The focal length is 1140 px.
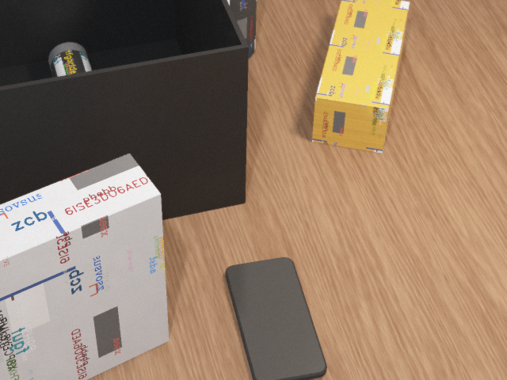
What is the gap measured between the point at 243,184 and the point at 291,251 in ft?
0.299

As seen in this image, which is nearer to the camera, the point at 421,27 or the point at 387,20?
the point at 387,20

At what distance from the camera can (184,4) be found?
4.408 ft

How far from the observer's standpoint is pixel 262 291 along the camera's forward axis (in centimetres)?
116.2

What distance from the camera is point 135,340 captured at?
1095 mm

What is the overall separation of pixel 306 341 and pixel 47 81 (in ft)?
1.157

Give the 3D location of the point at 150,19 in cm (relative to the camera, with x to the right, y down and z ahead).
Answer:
(-12.8, -21.1, 141.5)

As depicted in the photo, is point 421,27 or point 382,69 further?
point 421,27

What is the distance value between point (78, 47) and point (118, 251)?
1.452 ft

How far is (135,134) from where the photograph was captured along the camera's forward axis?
113.7cm

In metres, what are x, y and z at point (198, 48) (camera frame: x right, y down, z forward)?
(-0.063, -0.163, 1.317)

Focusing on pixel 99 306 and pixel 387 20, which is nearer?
pixel 99 306

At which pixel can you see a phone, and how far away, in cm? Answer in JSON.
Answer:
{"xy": [275, 321], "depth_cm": 113.7}

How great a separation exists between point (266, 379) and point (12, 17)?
0.554 metres

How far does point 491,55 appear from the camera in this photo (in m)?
1.442

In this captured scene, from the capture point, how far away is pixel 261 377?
3.578 feet

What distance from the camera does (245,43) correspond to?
1.102 meters

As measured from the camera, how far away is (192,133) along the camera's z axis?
1.159 metres
